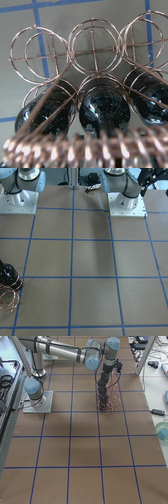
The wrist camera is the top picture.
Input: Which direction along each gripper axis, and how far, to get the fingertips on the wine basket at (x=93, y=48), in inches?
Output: 1.1 inches to the left, then 4.7 inches up, then 8.2 inches forward.
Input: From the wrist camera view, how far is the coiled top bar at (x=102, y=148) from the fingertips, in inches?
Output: Around 1.6 inches.
